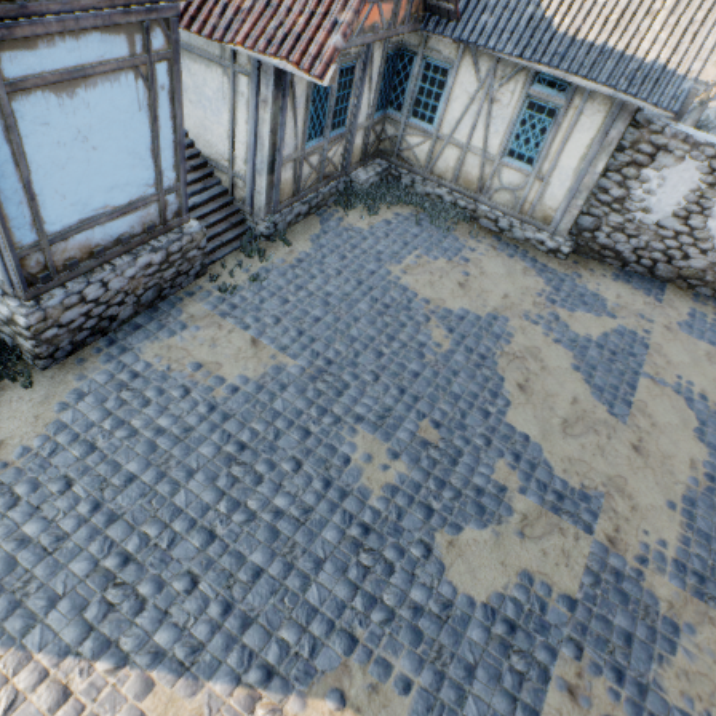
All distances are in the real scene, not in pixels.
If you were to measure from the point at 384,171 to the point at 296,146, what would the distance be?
3.55m

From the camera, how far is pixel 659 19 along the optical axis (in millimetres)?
9928

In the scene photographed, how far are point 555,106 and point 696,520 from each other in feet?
27.1

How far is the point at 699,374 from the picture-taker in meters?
10.1

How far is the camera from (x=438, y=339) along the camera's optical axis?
9.33m

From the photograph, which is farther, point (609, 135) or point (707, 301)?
point (707, 301)

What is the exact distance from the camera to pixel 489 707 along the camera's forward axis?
5.14m

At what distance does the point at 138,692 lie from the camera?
181 inches

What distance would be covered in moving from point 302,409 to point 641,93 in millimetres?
8427

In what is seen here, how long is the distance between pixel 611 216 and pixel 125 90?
1008 cm

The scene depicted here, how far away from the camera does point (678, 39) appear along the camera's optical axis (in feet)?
32.0

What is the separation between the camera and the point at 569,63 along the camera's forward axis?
10.2 m

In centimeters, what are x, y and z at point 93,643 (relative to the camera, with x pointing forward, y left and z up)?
(481, 265, -286)

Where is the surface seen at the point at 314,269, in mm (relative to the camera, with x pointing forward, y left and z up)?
(10136, 880, 1698)

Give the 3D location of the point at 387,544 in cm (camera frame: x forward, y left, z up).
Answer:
(624, -36, -234)

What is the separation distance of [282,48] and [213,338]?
4.43m

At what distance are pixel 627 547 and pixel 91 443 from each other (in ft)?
23.8

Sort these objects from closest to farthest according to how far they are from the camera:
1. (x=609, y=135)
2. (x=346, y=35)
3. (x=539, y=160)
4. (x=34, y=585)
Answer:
1. (x=34, y=585)
2. (x=346, y=35)
3. (x=609, y=135)
4. (x=539, y=160)

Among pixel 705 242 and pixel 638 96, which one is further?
pixel 705 242

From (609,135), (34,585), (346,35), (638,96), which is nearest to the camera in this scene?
(34,585)

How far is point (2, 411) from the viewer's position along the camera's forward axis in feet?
21.3

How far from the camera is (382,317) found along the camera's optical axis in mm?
9482

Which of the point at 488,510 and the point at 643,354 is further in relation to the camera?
the point at 643,354
